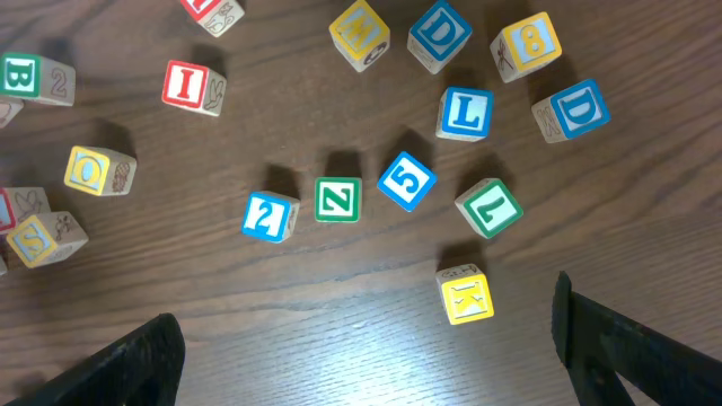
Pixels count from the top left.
end effector lateral offset to the yellow-topped cube at x=463, y=280 (m; use signs: + is right):
0.07
the red-lettered cube at x=194, y=88 side relative to gripper (left/right):
left
tool tip to the yellow-topped cube at x=463, y=280 along axis (m):
0.13
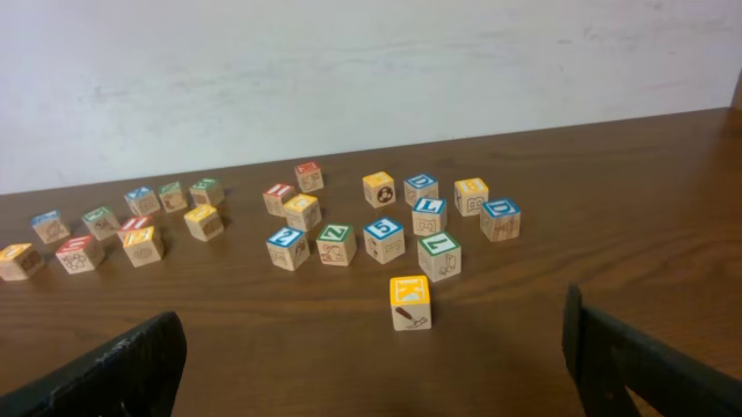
end effector lateral offset to the yellow-topped cube at x=408, y=287 (m; positive means right):
0.03
tool tip to the yellow-topped cube at x=408, y=287 along axis (m):
0.17
